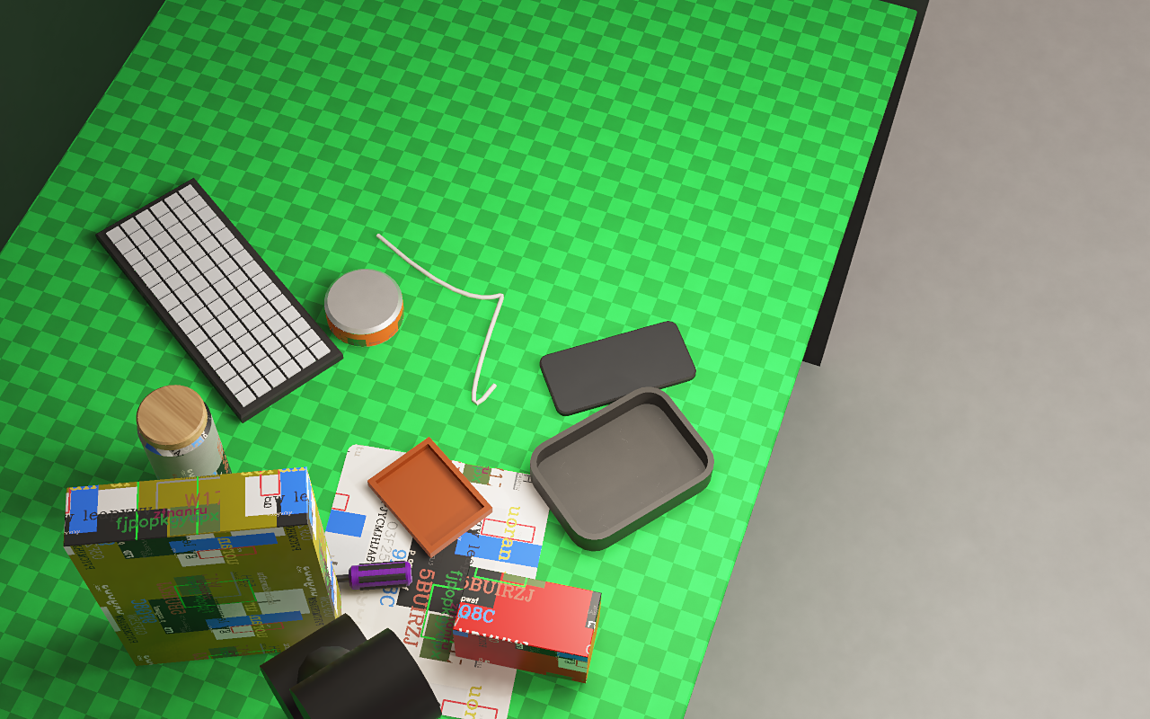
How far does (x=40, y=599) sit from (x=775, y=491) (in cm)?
136.5

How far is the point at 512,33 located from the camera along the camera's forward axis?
201.0 centimetres

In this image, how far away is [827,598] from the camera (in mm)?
2581

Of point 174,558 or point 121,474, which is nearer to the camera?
point 174,558

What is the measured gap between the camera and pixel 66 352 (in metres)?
1.764

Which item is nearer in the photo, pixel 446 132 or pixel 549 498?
pixel 549 498

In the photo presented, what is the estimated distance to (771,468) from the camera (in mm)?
2697

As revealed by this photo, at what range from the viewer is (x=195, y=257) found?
5.940ft

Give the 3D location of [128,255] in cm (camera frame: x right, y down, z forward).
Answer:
(-49.9, -11.6, 181.0)

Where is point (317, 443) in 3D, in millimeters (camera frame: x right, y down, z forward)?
(-272, 89, 1714)

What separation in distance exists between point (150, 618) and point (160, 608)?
0.027 m

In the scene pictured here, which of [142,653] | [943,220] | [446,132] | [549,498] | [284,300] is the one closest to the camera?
[142,653]

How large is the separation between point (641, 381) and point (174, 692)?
1.891ft

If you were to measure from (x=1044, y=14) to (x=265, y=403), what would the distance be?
209.2 centimetres

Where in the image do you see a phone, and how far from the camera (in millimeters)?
(616, 368), 1759 millimeters

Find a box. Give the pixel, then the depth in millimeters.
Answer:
(205, 563), 1397 millimeters

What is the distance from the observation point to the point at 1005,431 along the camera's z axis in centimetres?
274.2

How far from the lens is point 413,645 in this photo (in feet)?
5.253

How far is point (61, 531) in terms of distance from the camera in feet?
5.434
